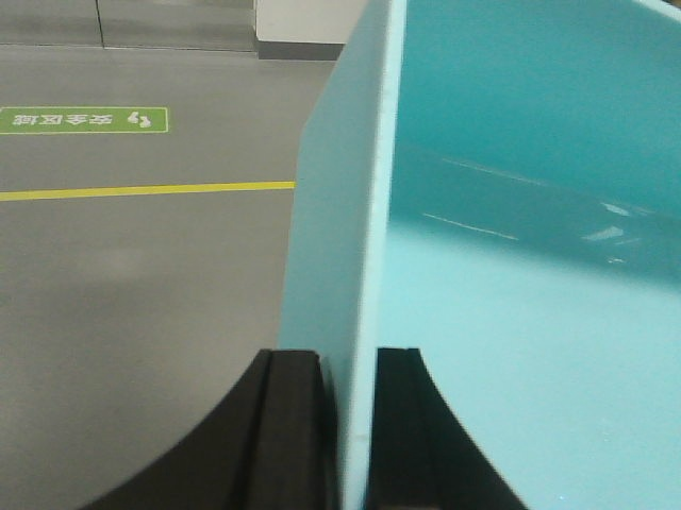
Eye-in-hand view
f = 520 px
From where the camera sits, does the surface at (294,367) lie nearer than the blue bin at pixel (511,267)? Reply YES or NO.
YES
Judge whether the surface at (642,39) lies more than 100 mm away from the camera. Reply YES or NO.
YES
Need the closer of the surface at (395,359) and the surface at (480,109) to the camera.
The surface at (395,359)
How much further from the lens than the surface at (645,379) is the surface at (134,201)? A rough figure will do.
1524 mm
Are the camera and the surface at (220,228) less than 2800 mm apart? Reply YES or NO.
YES
